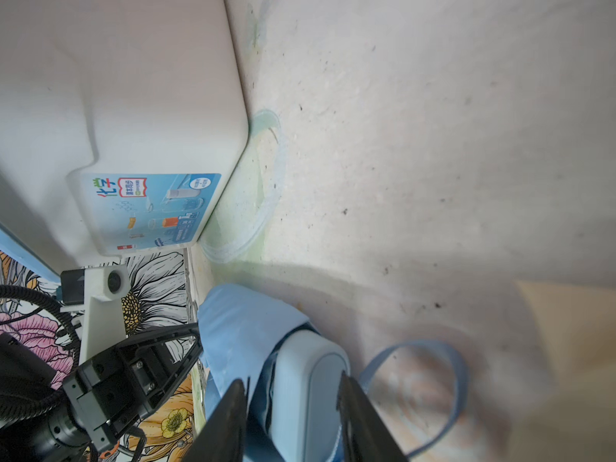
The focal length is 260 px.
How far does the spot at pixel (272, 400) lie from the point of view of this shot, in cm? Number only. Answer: 11.8
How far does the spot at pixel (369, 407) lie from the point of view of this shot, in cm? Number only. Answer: 7.4
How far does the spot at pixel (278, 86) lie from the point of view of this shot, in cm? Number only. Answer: 17.9
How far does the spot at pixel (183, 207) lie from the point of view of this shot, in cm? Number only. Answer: 26.7
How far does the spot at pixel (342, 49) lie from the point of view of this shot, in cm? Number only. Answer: 12.6
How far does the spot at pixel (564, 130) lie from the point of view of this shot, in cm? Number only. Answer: 6.7
